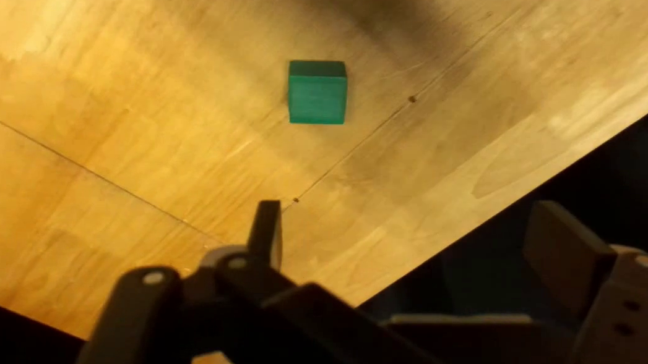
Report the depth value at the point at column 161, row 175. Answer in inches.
15.1 in
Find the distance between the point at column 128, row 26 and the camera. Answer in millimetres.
316 mm
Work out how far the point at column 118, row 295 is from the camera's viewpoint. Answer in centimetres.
9.9 cm
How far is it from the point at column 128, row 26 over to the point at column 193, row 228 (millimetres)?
182 mm
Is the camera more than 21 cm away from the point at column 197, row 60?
yes
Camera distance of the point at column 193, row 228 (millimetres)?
418 mm
